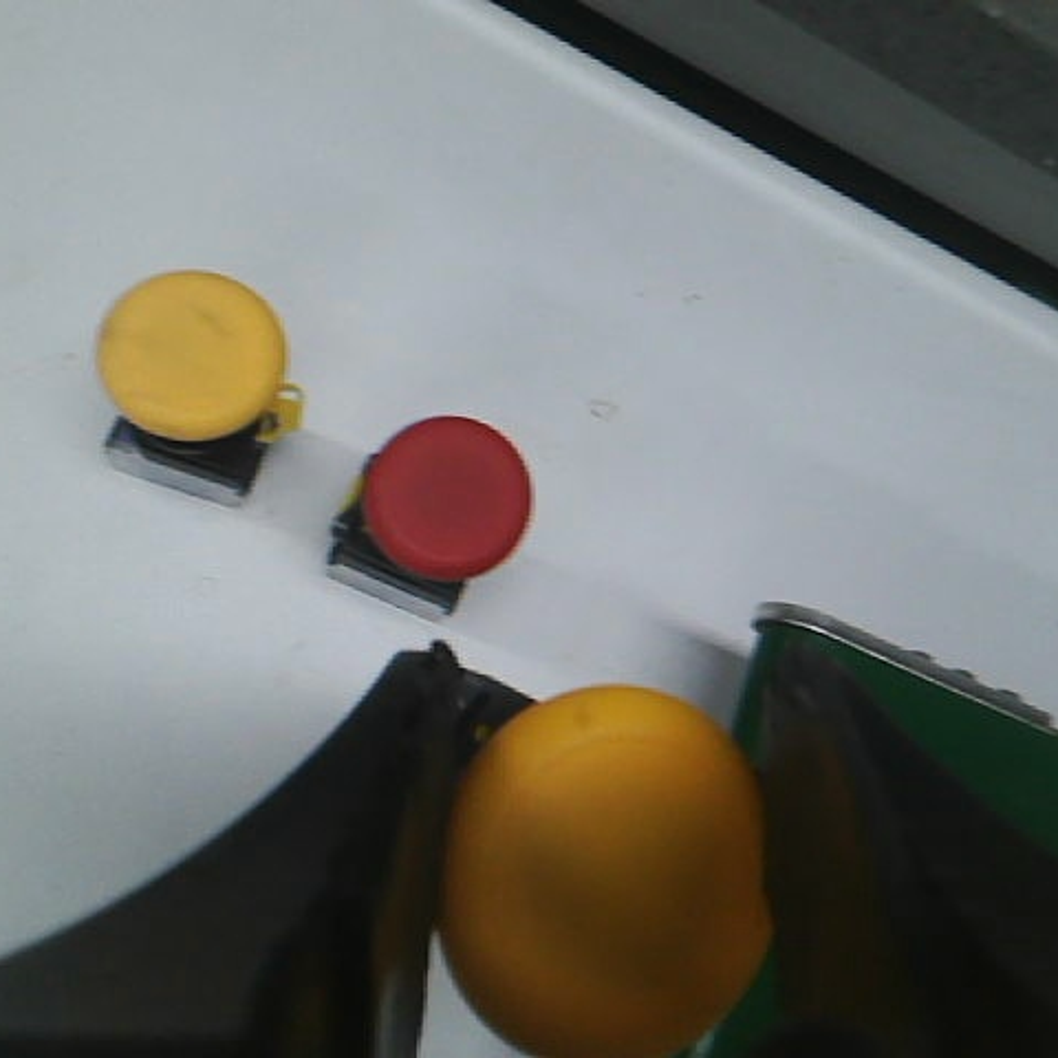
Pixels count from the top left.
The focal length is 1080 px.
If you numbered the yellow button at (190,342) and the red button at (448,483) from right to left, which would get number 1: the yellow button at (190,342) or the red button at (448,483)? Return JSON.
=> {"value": "the red button"}
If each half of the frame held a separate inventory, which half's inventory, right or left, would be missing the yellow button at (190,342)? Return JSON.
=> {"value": "right"}
